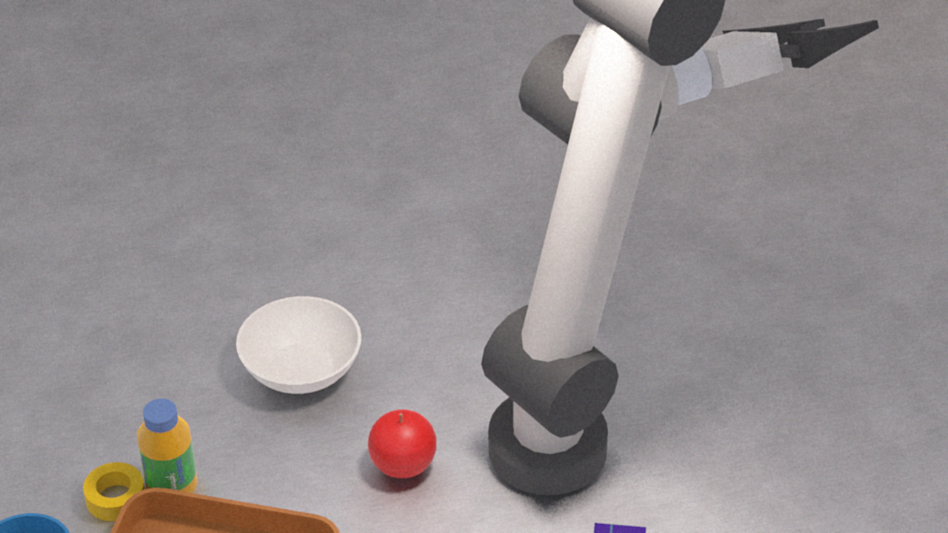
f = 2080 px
Which of the bowl near (298, 343) and the point at (616, 141) is at the greater distance from the camera?
Answer: Between the bowl near (298, 343) and the point at (616, 141), the one lying at greater depth is the bowl near (298, 343).
Which of the bottle near (166, 448) and the point at (635, 216) is at the greater distance from the camera?
Answer: Between the bottle near (166, 448) and the point at (635, 216), the one lying at greater depth is the point at (635, 216).
Which of the point at (472, 183) and the point at (537, 329) is at the greater distance from the camera?
Answer: Between the point at (472, 183) and the point at (537, 329), the one lying at greater depth is the point at (472, 183).
please estimate depth for the point at (333, 502)
Give it in m.
Answer: The photo places the point at (333, 502) at a depth of 1.91 meters.
How far from the camera would you say the point at (169, 488) is (m)?
Answer: Seen from the camera, the point at (169, 488) lies at a depth of 1.90 meters.
Between the bottle near (166, 448) and the bowl near (298, 343), what's the distance (m)?
Answer: distance from the bottle near (166, 448) to the bowl near (298, 343) is roughly 0.23 meters
